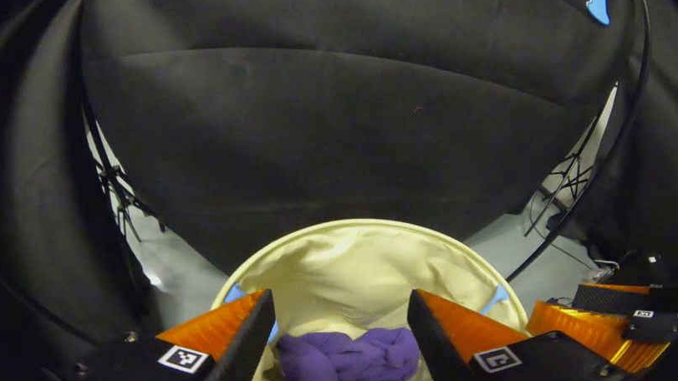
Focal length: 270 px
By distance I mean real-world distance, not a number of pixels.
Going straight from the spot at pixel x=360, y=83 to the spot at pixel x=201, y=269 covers 0.711m.
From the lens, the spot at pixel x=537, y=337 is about 0.065m away.
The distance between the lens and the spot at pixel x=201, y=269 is 0.697m.
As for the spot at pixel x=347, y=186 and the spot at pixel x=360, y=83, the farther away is the spot at pixel x=347, y=186.
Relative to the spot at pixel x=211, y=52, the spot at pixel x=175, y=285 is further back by 0.299m.
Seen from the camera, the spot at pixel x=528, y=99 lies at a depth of 0.462m.
